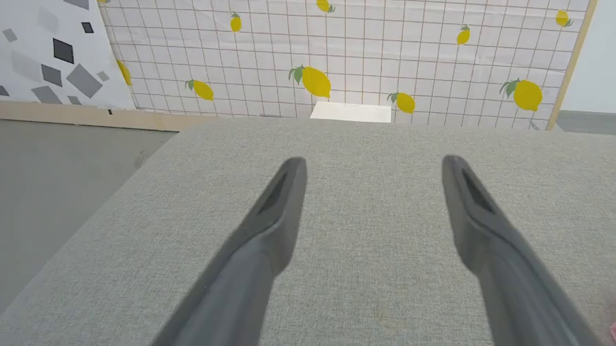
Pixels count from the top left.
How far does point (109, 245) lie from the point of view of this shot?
33.4 cm
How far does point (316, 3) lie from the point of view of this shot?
79.9 cm
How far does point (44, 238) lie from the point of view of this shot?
83.8 cm
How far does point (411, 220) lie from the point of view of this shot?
30.5 cm
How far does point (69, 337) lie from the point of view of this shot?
26.4 cm
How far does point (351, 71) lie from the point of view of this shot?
88.0 cm
